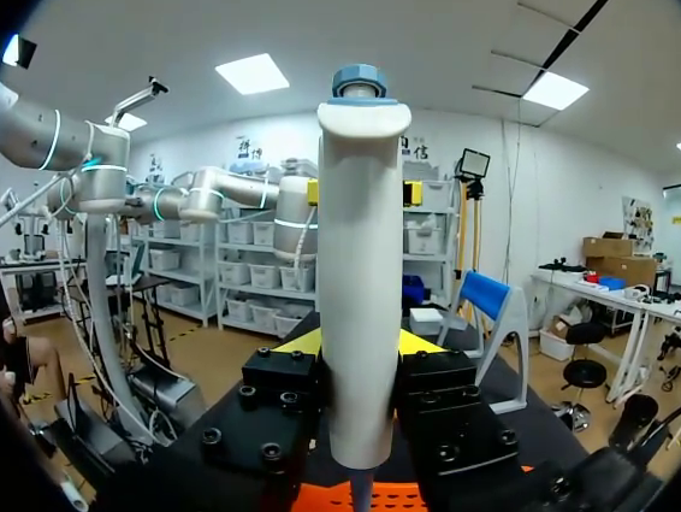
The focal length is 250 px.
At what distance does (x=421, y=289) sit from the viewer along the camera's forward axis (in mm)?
2082

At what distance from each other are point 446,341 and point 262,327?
6.750 ft

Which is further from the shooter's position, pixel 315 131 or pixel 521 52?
pixel 315 131

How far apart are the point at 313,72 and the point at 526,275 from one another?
10.578 feet

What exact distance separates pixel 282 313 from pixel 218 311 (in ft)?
2.663

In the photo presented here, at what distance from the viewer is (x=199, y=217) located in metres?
0.710

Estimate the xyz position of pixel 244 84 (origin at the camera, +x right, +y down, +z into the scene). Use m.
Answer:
(-1.045, -1.741, 2.072)

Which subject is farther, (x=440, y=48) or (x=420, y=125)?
(x=420, y=125)

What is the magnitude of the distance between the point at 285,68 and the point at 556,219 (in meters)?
3.528

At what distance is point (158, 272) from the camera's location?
271.8cm

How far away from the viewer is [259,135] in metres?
2.894

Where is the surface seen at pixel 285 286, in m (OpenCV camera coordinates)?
(-0.531, 0.293, 2.414)

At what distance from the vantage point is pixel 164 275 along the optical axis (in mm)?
2699

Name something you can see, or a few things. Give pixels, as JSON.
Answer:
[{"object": "pipette", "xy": [356, 258]}]

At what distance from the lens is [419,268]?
8.627ft

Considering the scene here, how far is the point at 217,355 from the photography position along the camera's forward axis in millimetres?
1961

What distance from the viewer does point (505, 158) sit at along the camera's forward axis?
2370 millimetres
